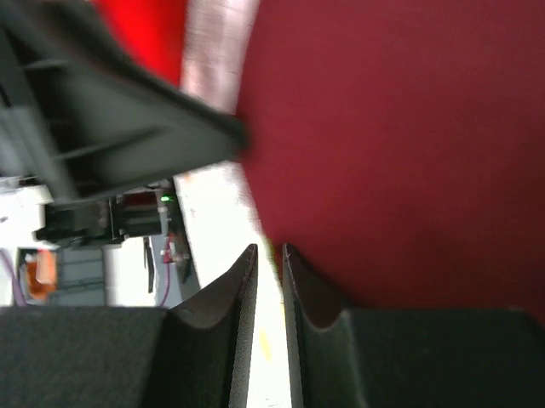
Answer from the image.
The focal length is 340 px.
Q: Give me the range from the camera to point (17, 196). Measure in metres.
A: 0.364 m.
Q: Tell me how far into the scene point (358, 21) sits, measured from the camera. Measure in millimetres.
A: 109 mm.
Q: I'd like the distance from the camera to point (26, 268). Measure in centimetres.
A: 240.0 cm.
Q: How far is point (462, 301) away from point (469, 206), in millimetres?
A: 26 mm.
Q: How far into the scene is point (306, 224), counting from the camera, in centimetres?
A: 14.3 cm.
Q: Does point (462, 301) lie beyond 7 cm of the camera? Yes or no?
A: Yes.
